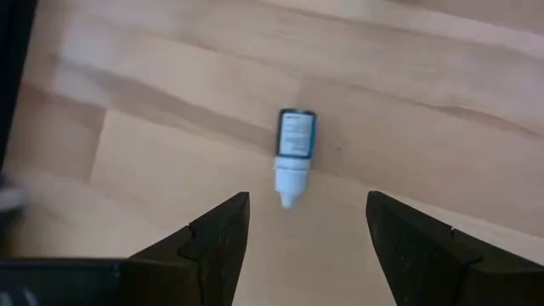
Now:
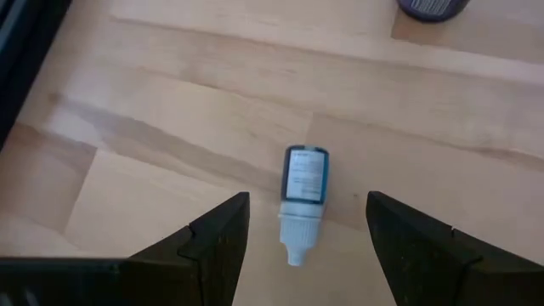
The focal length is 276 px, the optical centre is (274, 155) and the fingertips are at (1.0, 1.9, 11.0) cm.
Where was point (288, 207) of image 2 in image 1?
[281, 162]
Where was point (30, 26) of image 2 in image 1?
out of view
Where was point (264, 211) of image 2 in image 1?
[260, 162]
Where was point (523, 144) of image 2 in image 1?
[486, 105]
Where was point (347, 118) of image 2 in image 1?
[334, 80]
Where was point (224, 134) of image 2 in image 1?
[222, 95]
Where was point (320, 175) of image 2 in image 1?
[309, 135]
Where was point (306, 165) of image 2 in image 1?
[296, 126]
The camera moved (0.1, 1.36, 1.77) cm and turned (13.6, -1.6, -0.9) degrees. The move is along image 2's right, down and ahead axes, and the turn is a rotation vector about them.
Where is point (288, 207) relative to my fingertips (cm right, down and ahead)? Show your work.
Match in image 1: (281, 162)
Lens distortion: small
With the camera's turn undone = (281, 162) rotated by (-13.6, 1.6, 0.9) degrees = (288, 229)
Disparity in y = 229 - 207 = 22 px
Pixels from centre = 229 - 155 = 74 px
Depth = (focal length * move down - pixels from centre * move ahead) / disparity = (276 * 1.36 - 74 * 1.77) / 22 = (375.36 - 130.98) / 22 = 244.38 / 22 = 11.1 cm
Right of the camera = (x - centre x) * depth / focal length = (288 - 274) * 11.1 / 276 = 0.6 cm
Down from the camera = (y - centre y) * depth / focal length = (207 - 155) * 11.1 / 276 = 2.1 cm
From the fingertips = (right, down, depth) - fingertips = (0.6, 2.1, 11.1) - (1.0, 1.9, 11.0) = (-0.4, 0.2, 0.1) cm
Would closing now pinch that exact spot? yes
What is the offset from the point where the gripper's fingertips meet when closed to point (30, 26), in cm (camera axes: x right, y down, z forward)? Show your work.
Match in image 1: out of view, so can't triangulate
Estimated depth ~ 15.4 cm
Right of the camera ~ -13.8 cm
Down from the camera ~ -7.3 cm
From the fingertips = (right, down, depth) - fingertips = (-13.8, -7.3, 15.4) - (1.0, 1.9, 11.0) = (-14.8, -9.2, 4.4) cm
Would closing now pinch that exact spot? no
